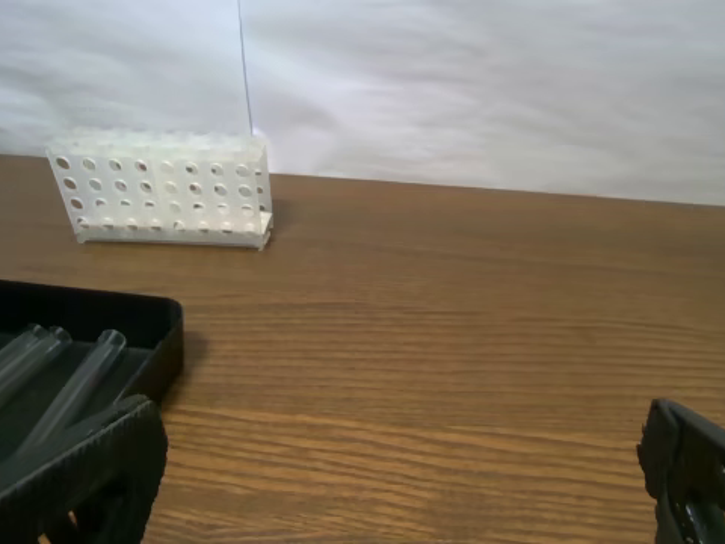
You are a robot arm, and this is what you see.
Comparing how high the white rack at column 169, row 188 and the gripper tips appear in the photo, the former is higher.
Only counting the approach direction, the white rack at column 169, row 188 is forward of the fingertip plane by 33 centimetres.
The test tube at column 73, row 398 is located 29 centimetres from the end effector's fingertips.
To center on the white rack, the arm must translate left.
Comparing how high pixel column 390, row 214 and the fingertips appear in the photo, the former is higher.
